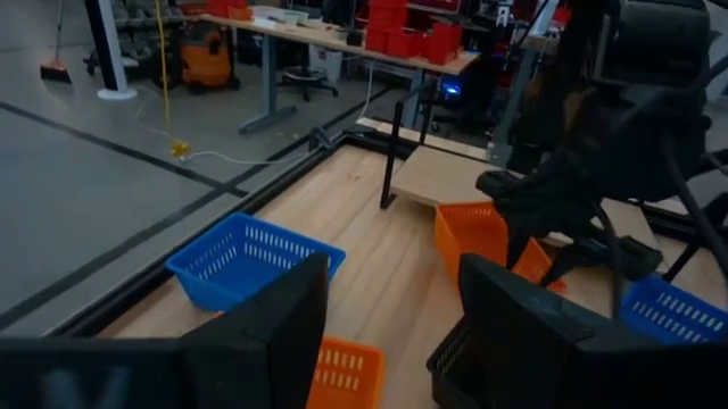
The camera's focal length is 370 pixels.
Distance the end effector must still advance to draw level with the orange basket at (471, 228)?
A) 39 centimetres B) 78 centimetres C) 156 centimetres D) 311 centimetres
A) 39 centimetres
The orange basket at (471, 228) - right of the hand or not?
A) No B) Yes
B) Yes
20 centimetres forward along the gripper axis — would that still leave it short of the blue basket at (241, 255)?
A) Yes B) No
A) Yes
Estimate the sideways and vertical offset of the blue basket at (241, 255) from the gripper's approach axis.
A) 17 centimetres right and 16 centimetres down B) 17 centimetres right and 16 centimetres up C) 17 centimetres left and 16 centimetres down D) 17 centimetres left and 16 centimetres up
C) 17 centimetres left and 16 centimetres down
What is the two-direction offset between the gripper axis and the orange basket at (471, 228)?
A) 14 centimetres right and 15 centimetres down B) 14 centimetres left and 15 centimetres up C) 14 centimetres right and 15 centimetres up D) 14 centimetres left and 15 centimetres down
A) 14 centimetres right and 15 centimetres down
